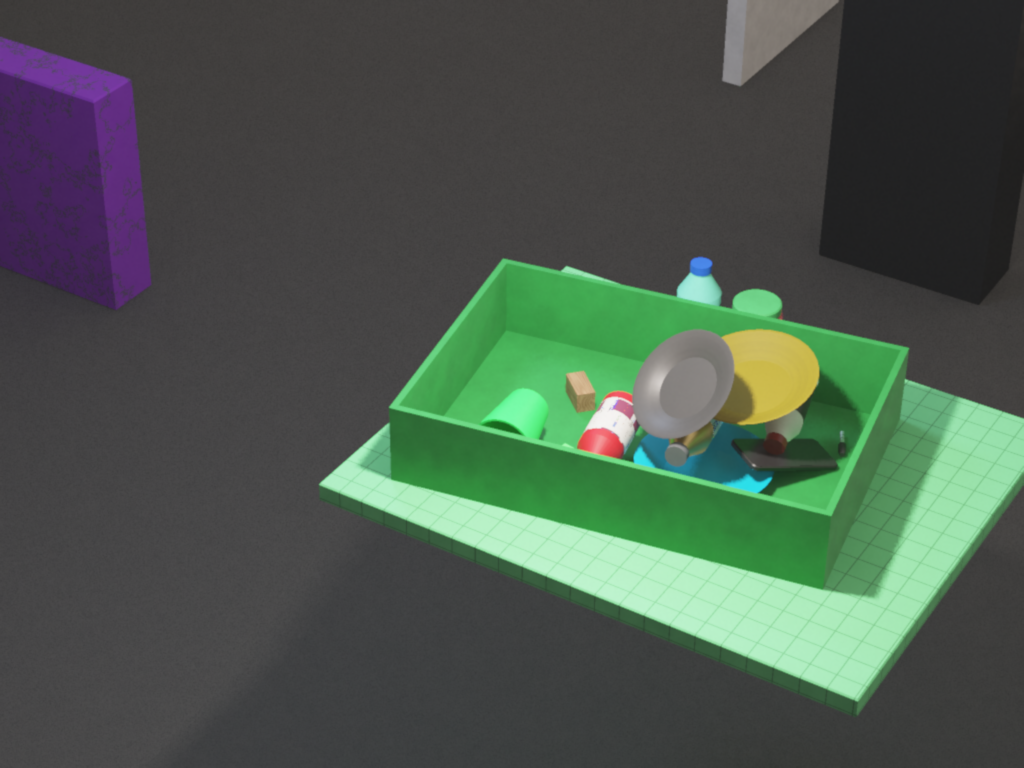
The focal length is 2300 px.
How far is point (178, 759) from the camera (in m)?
3.701
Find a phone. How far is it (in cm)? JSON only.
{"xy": [789, 460], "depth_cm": 308.7}
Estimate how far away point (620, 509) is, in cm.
297.3
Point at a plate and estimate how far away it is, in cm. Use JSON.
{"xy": [767, 376], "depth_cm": 312.0}
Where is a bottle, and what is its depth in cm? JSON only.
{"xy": [611, 427], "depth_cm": 304.7}
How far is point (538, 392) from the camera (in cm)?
326.3
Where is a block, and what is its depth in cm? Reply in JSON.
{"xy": [580, 392], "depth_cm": 321.0}
